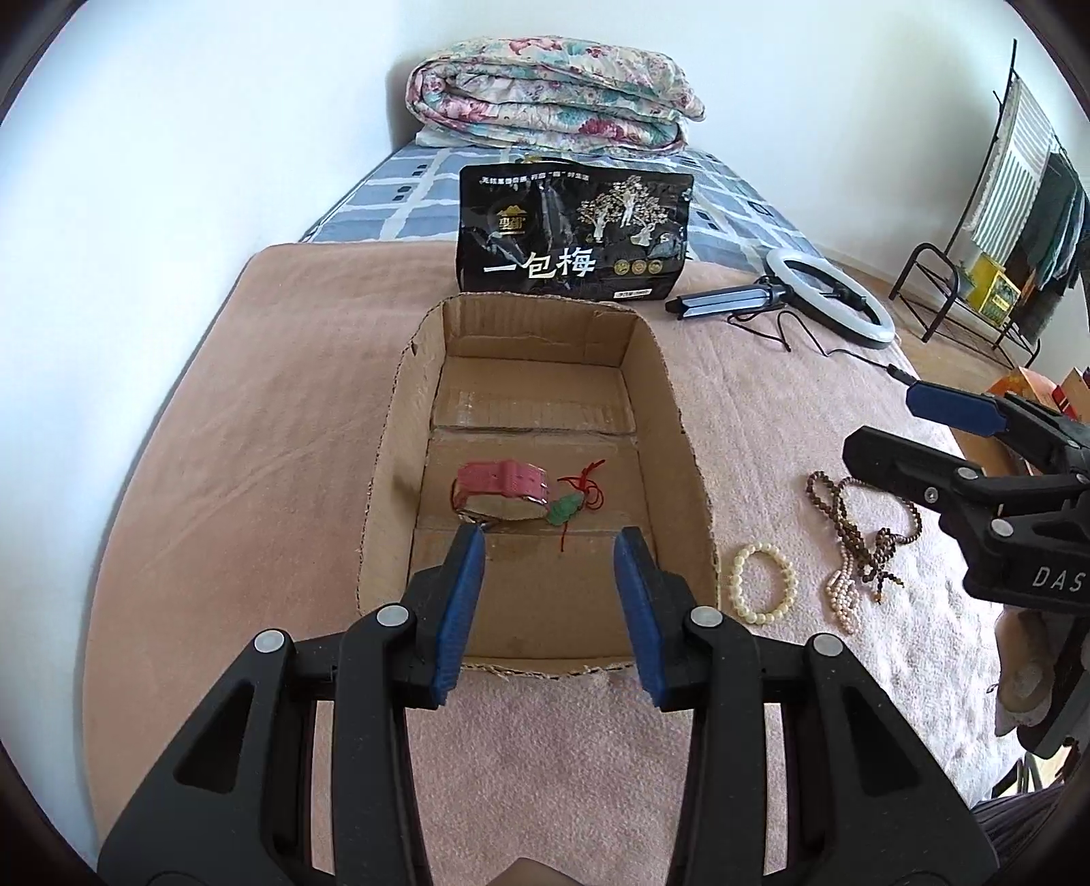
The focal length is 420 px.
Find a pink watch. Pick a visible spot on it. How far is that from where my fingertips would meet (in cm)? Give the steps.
Where the fingertips would meet: at (546, 539), depth ≈ 13.1 cm
Pink watch: at (486, 490), depth ≈ 21.5 cm
Forward = object depth - fingertip depth = 21.5 - 13.1 = 8.4 cm
Right of the fingertips ≈ -3.1 cm
Down from the fingertips ≈ -0.4 cm
Total distance = √(forward² + right² + down²) = √(8.4² + (-3.1)² + (-0.4)²) = 9.0 cm
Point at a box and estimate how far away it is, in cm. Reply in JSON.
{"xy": [558, 386], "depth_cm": 34.1}
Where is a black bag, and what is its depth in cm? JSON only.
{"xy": [546, 229], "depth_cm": 35.6}
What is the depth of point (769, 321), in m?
0.467
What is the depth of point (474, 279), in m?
0.363
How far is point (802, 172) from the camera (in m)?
1.280
